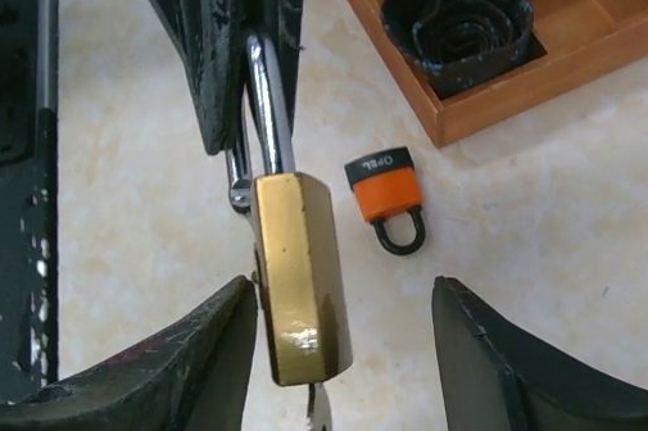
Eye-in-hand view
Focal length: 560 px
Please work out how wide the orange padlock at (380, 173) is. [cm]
4.1
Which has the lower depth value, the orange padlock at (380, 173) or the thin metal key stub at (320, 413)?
thin metal key stub
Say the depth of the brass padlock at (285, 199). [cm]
10.4
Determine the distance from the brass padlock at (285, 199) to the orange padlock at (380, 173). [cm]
27.2
